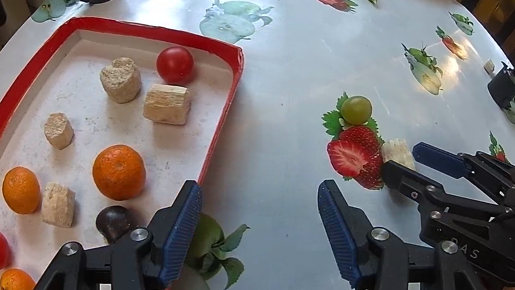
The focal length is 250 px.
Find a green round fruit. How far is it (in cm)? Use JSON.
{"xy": [356, 109], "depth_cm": 20.2}
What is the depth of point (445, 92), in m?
0.276
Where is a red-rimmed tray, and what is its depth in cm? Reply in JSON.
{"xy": [60, 80], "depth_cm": 19.0}
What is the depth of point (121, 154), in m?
0.136
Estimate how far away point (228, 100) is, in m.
0.174
